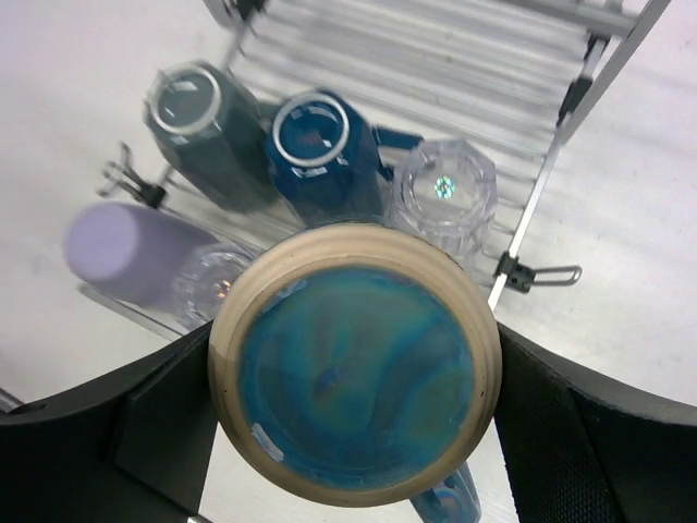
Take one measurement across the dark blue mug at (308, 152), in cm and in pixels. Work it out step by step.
Actual span ≈ 8.0 cm
Edges: (269, 133), (378, 187)
Span in the image = √((378 − 269)² + (187 − 133)²) = 122 px
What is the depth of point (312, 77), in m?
0.45
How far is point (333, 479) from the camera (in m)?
0.11
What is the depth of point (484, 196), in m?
0.26
